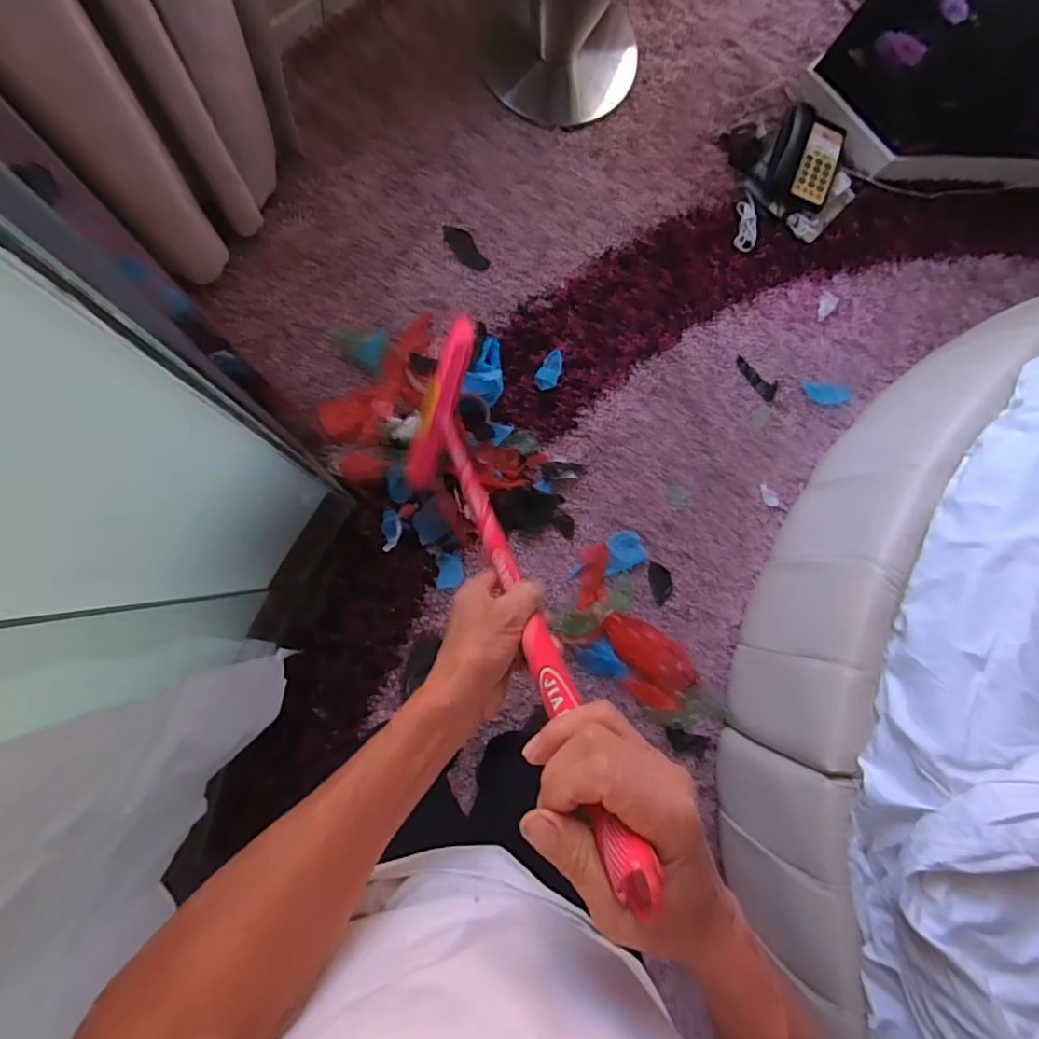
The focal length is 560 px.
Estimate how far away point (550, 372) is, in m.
1.244
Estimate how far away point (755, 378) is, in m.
1.327
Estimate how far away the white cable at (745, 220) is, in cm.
134.9
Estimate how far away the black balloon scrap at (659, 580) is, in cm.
126.5
